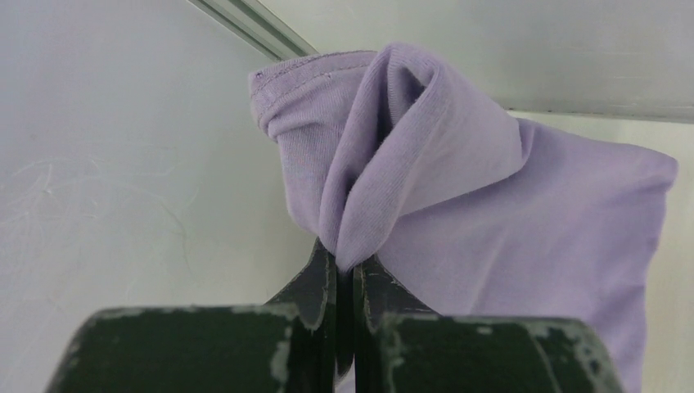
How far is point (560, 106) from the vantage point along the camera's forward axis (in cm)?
35.4

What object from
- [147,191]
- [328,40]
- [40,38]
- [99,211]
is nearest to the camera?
[40,38]

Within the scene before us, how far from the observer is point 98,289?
1.026ft

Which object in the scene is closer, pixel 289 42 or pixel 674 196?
pixel 674 196

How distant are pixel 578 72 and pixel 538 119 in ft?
0.251

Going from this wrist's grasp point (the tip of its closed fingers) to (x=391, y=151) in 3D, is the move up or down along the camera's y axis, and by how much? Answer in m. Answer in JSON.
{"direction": "up", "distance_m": 0.032}

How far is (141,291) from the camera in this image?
0.342 m

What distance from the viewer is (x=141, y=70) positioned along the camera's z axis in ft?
0.994

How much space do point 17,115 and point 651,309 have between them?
498 millimetres

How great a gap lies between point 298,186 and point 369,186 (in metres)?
0.026

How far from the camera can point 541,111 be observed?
363mm

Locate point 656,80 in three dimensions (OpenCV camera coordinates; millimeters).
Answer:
(233, -90, 269)

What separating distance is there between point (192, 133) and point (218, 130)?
2.7cm

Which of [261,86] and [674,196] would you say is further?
[674,196]

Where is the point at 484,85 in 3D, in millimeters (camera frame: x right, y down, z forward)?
(136, -116, 364)

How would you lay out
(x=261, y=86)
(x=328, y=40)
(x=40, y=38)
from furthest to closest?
(x=328, y=40), (x=40, y=38), (x=261, y=86)

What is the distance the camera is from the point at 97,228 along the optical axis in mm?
303

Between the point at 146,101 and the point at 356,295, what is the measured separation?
0.311 m

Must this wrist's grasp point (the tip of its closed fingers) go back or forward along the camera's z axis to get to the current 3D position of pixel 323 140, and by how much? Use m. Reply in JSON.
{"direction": "back", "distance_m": 0.033}

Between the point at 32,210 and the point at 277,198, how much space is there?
0.237 meters

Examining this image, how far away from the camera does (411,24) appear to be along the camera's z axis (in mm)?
302

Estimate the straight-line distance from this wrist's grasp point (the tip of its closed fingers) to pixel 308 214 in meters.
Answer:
0.035

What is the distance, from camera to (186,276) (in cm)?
37.5

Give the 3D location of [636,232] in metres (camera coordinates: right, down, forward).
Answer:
(0.220, 0.027, 0.273)

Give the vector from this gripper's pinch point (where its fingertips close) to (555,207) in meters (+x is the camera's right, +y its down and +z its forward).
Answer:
(0.153, -0.011, 0.113)

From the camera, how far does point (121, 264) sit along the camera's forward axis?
324mm

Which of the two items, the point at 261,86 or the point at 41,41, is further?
the point at 41,41
